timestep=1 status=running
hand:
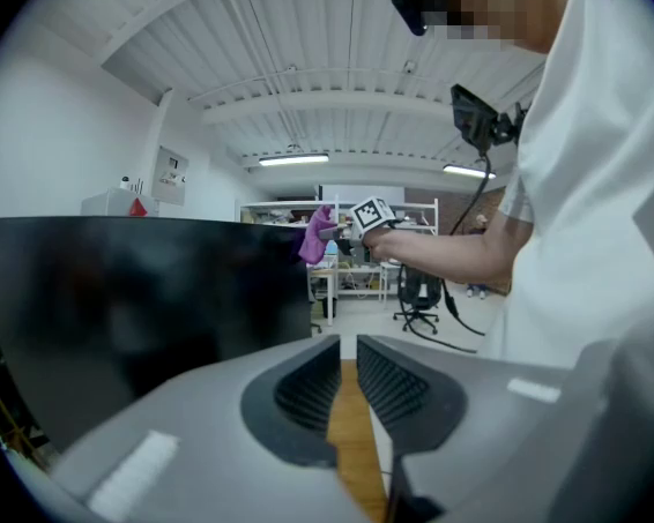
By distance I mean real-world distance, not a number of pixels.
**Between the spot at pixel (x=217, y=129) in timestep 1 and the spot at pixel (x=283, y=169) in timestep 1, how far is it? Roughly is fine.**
A string stretched from the spot at pixel (x=283, y=169) in timestep 1 to the spot at pixel (x=217, y=129) in timestep 1 would measure 1.5 m.

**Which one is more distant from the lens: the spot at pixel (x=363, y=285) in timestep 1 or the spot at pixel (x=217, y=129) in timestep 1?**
Between the spot at pixel (x=363, y=285) in timestep 1 and the spot at pixel (x=217, y=129) in timestep 1, the greater distance from the camera belongs to the spot at pixel (x=363, y=285) in timestep 1.

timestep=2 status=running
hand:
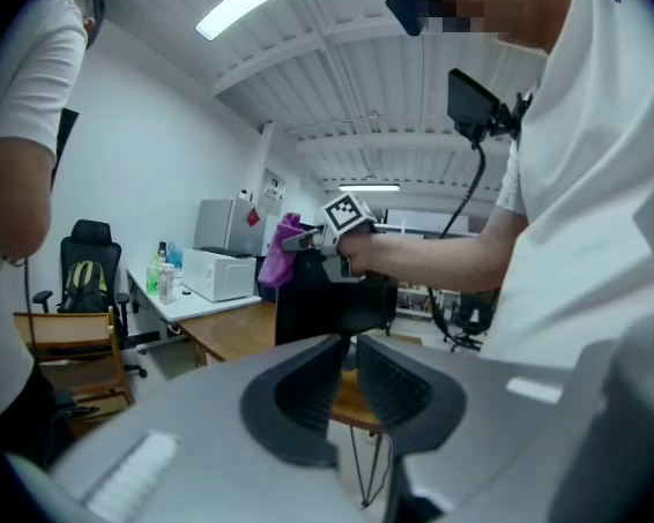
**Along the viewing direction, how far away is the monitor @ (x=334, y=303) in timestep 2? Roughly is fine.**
The monitor @ (x=334, y=303) in timestep 2 is at a depth of 0.5 m.

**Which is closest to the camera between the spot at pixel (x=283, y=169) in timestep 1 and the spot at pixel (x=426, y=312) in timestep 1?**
From the camera's viewpoint, the closer of the spot at pixel (x=283, y=169) in timestep 1 and the spot at pixel (x=426, y=312) in timestep 1 is the spot at pixel (x=426, y=312) in timestep 1.

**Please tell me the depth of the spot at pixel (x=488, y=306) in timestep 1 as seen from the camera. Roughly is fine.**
The spot at pixel (x=488, y=306) in timestep 1 is at a depth of 2.1 m.

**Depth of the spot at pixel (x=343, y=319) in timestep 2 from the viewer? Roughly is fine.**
The distance between the camera and the spot at pixel (x=343, y=319) in timestep 2 comes out to 0.5 m.

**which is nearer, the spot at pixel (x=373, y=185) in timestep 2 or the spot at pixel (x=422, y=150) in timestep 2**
In the comparison between the spot at pixel (x=373, y=185) in timestep 2 and the spot at pixel (x=422, y=150) in timestep 2, the closer to the camera is the spot at pixel (x=422, y=150) in timestep 2.

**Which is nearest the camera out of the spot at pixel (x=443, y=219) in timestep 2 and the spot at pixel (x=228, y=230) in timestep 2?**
Between the spot at pixel (x=443, y=219) in timestep 2 and the spot at pixel (x=228, y=230) in timestep 2, the one more in the foreground is the spot at pixel (x=228, y=230) in timestep 2.

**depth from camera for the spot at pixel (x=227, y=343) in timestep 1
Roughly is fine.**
Relative to the camera, the spot at pixel (x=227, y=343) in timestep 1 sits at a depth of 0.3 m.

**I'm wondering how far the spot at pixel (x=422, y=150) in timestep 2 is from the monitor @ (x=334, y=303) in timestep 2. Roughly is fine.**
A straight line from the monitor @ (x=334, y=303) in timestep 2 to the spot at pixel (x=422, y=150) in timestep 2 would be 2.7 m long.

